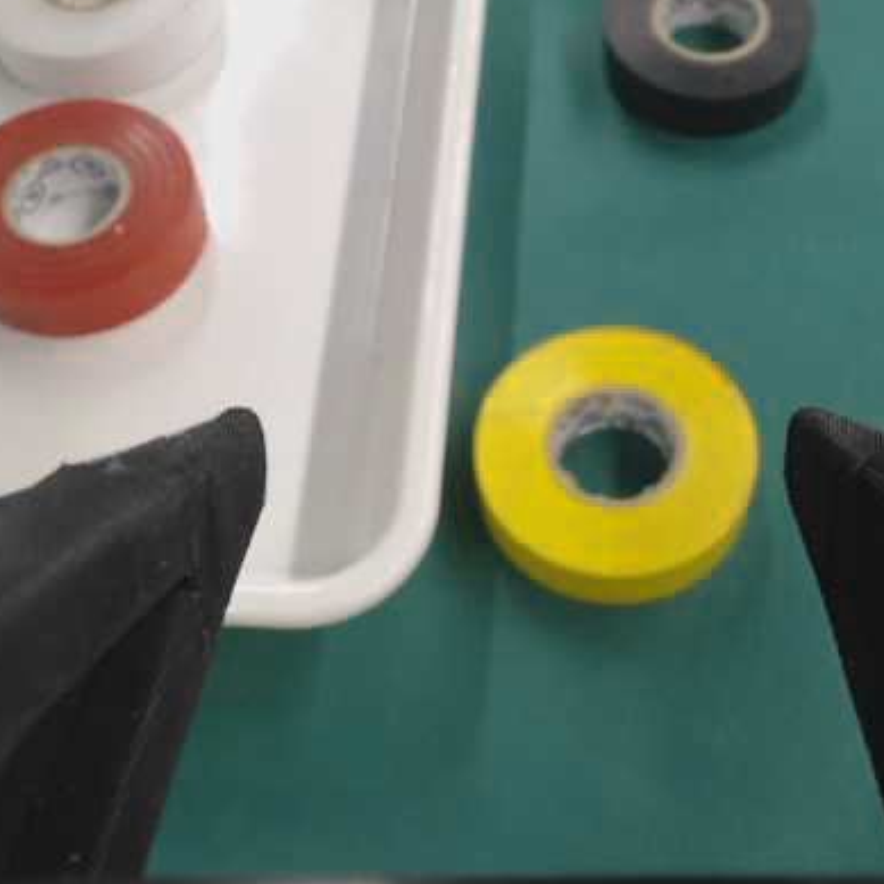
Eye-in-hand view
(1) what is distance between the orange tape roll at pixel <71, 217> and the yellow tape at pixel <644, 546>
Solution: They're about 8.0 in apart.
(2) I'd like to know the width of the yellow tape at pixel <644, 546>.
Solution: 2.9 in
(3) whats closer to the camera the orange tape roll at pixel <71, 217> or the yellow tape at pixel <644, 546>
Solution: The yellow tape, it seems.
